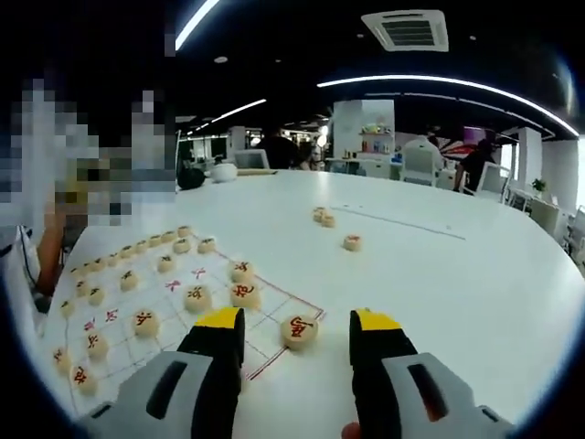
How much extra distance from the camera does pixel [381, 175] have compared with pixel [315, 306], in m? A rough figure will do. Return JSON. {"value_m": 2.72}
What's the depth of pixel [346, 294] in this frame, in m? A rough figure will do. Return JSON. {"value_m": 0.17}
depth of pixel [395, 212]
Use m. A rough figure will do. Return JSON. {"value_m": 0.39}
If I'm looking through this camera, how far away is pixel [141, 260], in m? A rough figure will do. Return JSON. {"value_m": 0.22}
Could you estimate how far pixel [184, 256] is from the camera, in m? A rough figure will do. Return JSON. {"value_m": 0.24}
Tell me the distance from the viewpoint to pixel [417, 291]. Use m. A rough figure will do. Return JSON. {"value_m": 0.16}
